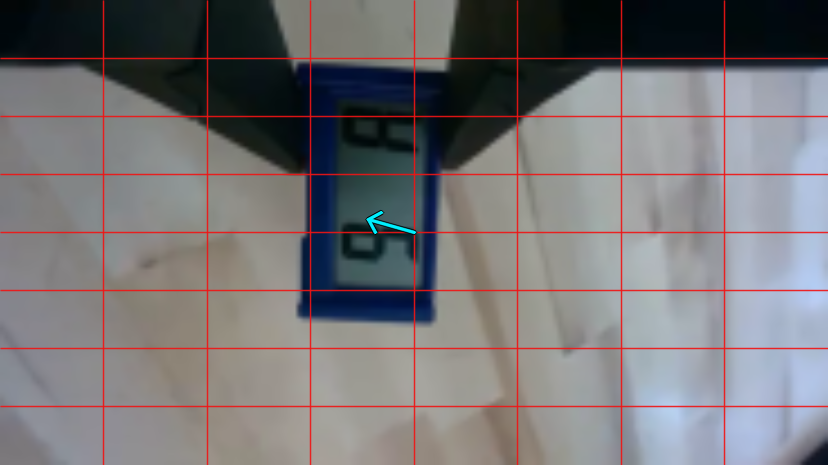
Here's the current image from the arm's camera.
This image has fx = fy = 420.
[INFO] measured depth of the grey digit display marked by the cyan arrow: 10 cm
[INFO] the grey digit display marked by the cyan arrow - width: 3 cm
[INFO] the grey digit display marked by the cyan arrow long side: 6 cm
